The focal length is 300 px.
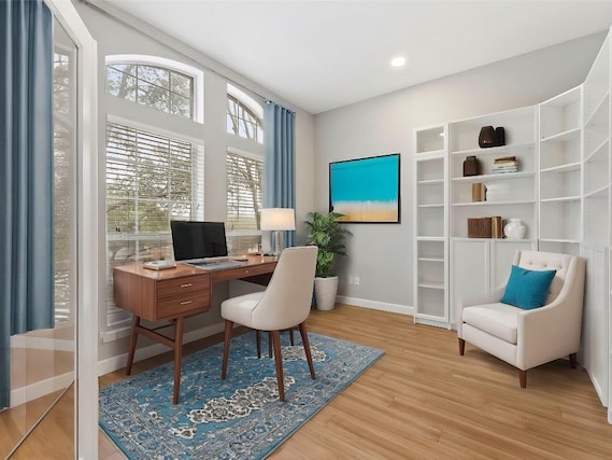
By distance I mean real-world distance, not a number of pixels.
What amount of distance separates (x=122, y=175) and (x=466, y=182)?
334 centimetres

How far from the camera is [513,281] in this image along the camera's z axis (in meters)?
2.43

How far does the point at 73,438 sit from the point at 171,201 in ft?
6.24

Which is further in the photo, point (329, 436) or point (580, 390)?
point (580, 390)

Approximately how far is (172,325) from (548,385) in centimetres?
295

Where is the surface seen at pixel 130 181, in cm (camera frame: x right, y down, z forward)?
(-144, -40, 256)

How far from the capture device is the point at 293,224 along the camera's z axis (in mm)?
3371

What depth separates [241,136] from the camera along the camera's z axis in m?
3.56

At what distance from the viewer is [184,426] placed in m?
1.67

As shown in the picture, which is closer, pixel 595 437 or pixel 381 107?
pixel 595 437

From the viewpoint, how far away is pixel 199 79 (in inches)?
121

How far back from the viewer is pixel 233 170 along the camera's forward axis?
3.46 meters

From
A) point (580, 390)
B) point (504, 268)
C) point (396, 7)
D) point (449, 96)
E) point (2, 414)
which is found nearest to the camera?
point (2, 414)

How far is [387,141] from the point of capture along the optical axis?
3.85m

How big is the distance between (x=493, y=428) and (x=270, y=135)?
3.43 m

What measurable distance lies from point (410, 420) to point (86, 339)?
1680 mm

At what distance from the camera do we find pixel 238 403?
187 cm

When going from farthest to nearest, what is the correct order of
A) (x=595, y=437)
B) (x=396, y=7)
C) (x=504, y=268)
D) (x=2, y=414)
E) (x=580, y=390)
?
1. (x=504, y=268)
2. (x=396, y=7)
3. (x=580, y=390)
4. (x=595, y=437)
5. (x=2, y=414)

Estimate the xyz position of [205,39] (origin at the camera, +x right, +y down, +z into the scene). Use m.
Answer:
(-0.90, -1.72, 2.78)

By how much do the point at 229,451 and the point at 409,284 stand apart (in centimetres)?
278

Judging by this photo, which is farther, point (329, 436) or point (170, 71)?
point (170, 71)

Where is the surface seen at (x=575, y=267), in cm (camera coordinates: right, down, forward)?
(197, 27, 211)

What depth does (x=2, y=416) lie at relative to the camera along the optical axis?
0.81 m
